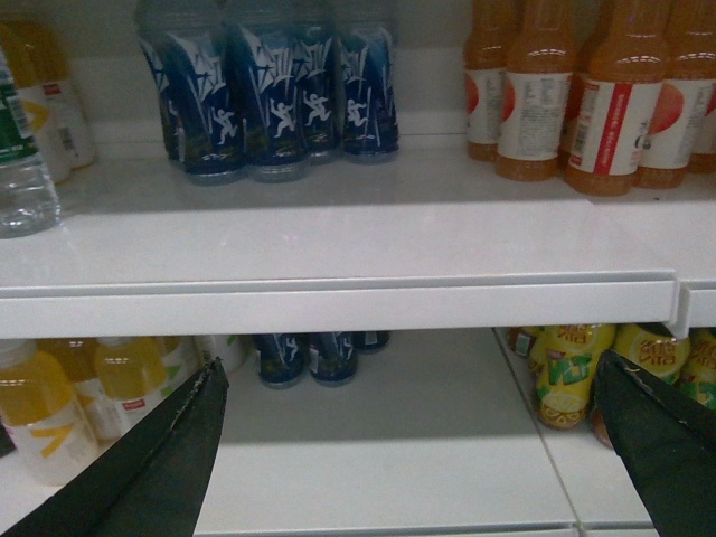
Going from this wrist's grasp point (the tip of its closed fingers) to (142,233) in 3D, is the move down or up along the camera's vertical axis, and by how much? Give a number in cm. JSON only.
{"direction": "up", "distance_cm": 6.3}

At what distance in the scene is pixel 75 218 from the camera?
415 millimetres

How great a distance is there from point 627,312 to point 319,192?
294mm

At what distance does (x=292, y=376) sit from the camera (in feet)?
2.06

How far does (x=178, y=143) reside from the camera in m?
0.52

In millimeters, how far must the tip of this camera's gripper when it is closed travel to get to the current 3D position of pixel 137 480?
55

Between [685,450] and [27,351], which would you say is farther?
[27,351]

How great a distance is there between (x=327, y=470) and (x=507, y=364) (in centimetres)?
30.7

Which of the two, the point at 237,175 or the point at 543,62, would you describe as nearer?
the point at 543,62

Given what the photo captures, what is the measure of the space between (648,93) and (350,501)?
49.5 cm

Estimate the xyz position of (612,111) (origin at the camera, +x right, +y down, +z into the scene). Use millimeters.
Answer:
(220, -153, 403)

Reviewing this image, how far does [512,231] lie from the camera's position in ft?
1.21

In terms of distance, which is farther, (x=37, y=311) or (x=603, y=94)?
(x=603, y=94)

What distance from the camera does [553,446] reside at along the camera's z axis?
0.54 metres

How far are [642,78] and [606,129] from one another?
4.7 centimetres

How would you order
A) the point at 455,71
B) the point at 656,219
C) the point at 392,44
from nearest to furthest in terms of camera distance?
the point at 656,219 → the point at 392,44 → the point at 455,71

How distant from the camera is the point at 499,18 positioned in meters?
0.45

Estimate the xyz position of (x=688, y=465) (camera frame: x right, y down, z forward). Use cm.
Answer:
(5.5, 3.2, 7.7)

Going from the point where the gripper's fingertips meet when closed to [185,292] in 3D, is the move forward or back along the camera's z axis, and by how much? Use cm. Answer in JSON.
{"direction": "forward", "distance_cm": 20.9}

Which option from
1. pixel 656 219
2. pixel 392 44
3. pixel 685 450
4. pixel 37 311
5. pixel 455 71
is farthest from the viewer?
pixel 455 71

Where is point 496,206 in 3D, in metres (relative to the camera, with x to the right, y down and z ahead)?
(0.118, -0.068, 0.415)

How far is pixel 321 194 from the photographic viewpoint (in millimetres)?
455

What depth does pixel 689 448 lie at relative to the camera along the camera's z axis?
0.08m

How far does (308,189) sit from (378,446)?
318mm

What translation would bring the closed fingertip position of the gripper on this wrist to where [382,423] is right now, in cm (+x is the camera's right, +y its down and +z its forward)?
(1.0, 16.2, 48.1)

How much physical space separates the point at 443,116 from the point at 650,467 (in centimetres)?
54.1

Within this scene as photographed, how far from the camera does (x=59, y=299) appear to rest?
0.995 feet
